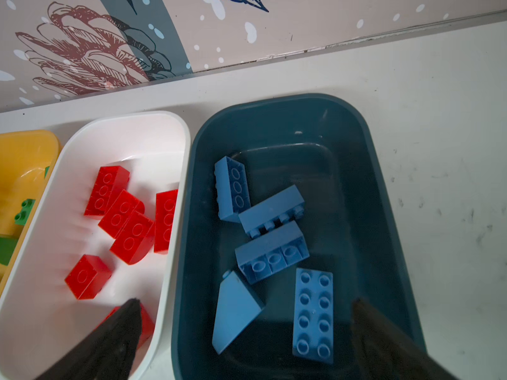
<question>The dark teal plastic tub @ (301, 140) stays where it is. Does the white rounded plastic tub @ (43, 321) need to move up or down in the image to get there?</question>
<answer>up</answer>
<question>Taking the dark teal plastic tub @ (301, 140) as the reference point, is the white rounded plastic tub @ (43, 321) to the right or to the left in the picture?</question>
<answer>left</answer>
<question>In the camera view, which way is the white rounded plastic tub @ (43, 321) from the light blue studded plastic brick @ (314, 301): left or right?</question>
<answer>left</answer>
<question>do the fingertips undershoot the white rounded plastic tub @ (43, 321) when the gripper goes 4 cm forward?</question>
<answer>yep</answer>
